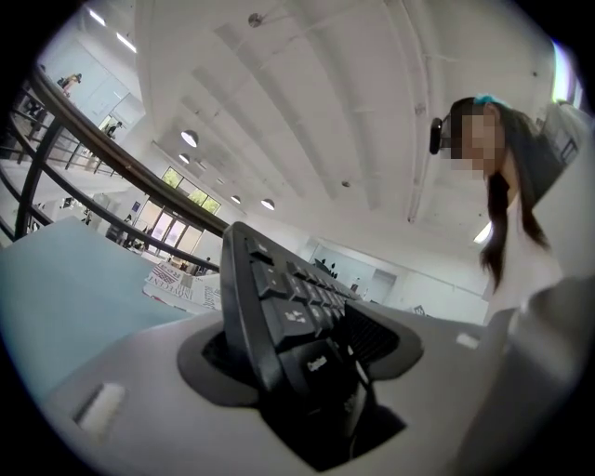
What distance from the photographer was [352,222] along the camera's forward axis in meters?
4.14

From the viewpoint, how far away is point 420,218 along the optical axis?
9.636 ft

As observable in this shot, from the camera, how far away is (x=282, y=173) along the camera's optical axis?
4.25 m

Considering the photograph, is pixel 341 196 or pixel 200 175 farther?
pixel 200 175

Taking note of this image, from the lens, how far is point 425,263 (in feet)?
9.01

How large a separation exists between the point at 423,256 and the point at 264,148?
5178 millimetres

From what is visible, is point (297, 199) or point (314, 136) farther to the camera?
point (297, 199)

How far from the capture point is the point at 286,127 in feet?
9.19

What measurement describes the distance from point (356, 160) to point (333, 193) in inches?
60.66

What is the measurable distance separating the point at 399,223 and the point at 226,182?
6.63 meters

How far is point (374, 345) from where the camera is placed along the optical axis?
74 mm

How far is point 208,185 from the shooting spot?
550.6 cm

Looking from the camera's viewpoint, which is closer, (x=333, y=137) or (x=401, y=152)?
(x=401, y=152)

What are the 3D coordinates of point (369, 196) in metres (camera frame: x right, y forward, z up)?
(1.886, 3.469, 1.044)

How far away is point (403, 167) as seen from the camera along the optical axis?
2.20 meters

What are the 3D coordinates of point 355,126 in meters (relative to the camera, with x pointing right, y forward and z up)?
(1.014, 2.056, 1.964)

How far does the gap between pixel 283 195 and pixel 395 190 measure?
3995 millimetres
